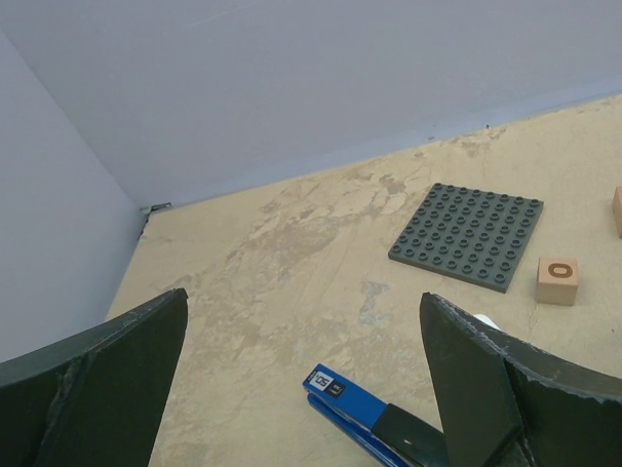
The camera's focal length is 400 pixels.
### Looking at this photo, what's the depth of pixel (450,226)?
443 millimetres.

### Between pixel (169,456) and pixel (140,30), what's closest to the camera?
Pixel (169,456).

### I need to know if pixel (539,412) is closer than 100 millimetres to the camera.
Yes.

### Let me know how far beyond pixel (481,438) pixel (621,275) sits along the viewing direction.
258 millimetres.

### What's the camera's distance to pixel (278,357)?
402 millimetres.

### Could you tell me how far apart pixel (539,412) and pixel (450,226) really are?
395 millimetres.

